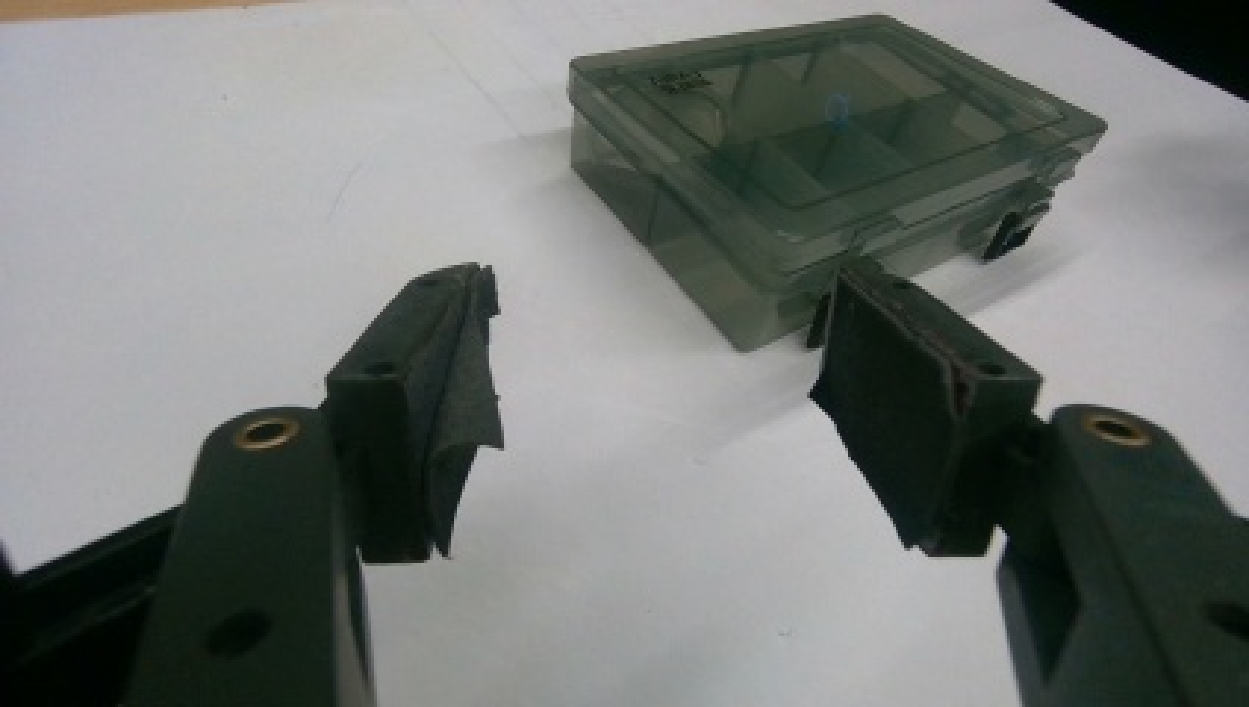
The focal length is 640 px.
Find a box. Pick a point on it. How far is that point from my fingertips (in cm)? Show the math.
Where the fingertips would meet: pixel (653, 326), depth ≈ 10.8 cm
Box: pixel (790, 151), depth ≈ 26.1 cm
Forward = object depth − fingertip depth = 26.1 − 10.8 = 15.3 cm
Right of the fingertips ≈ 6.3 cm
Down from the fingertips ≈ -7.8 cm
Straight-line distance = √(forward² + right² + down²) = √(15.3² + 6.3² + (-7.8)²) = 18.3 cm
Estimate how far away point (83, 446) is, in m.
0.171
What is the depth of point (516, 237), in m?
0.253
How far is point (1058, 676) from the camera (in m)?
0.061
